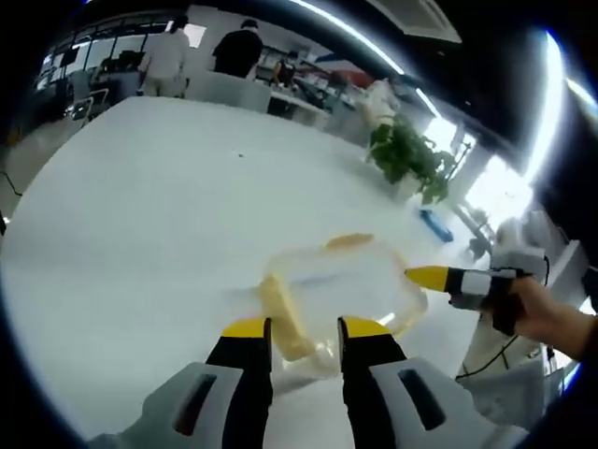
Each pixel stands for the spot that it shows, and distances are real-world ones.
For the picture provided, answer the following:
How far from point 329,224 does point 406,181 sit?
428 millimetres

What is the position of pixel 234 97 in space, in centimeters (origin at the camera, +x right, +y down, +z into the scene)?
(-33.4, -61.0, 76.5)

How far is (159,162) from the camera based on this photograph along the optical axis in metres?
0.287

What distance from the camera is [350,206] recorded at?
1.517ft

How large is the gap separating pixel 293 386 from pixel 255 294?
105 mm

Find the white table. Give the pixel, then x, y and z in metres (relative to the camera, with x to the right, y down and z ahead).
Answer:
(169,206), at (-0.189, -0.027, 0.230)

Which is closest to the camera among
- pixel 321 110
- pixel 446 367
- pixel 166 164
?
pixel 446 367

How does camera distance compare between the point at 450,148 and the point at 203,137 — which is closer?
the point at 203,137

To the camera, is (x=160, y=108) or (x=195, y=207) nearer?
(x=195, y=207)

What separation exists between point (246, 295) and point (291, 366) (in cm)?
8.7

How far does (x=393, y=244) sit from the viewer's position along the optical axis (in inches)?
16.28

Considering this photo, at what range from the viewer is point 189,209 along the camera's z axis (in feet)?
0.802

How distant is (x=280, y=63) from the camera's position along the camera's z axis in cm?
227.6

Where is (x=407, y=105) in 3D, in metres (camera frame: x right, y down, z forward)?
(2.509, -2.931, 3.715)

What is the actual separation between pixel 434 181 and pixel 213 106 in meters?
1.002

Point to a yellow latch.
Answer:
(283, 318)

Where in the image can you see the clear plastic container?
(341, 284)

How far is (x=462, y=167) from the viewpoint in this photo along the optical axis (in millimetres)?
3042

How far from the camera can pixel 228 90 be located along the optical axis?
0.724 m

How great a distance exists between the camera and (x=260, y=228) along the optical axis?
278mm
